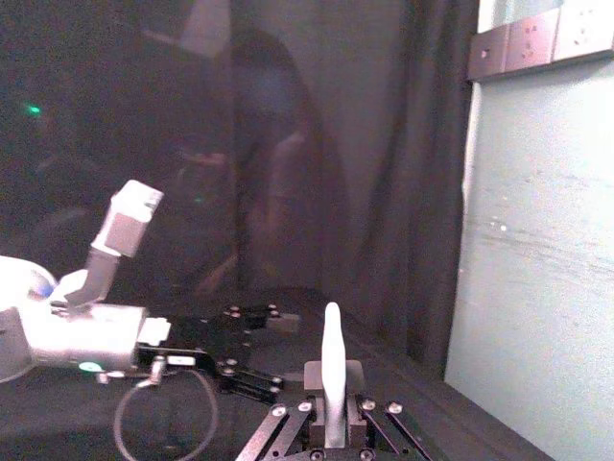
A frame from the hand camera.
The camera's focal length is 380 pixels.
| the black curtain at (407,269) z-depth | 89 centimeters |
